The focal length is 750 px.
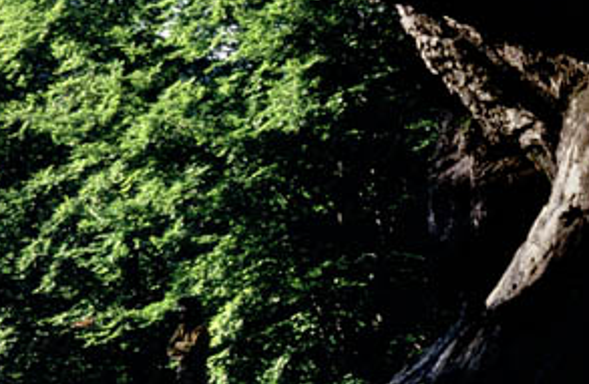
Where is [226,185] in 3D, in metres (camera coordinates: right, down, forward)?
(-1.14, -0.11, 12.67)

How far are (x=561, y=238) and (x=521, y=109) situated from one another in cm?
251

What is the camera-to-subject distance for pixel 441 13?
6.20 m

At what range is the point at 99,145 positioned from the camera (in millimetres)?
14840

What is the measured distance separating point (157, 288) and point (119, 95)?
4.42 meters

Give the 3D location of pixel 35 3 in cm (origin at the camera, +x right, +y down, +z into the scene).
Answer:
(-623, -463, 1777)

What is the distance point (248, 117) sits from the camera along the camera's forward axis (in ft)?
40.8

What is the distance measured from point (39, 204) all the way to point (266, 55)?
30.8 ft

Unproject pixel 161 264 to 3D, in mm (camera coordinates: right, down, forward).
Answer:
(-3090, 1690, 17478)

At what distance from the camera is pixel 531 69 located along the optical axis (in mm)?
8950

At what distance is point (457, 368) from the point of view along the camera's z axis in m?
7.77

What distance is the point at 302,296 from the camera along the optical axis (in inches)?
495

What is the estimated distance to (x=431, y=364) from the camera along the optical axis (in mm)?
10572

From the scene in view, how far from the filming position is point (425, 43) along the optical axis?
33.4 ft

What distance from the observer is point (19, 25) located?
17.6m

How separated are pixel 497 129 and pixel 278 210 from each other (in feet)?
13.2
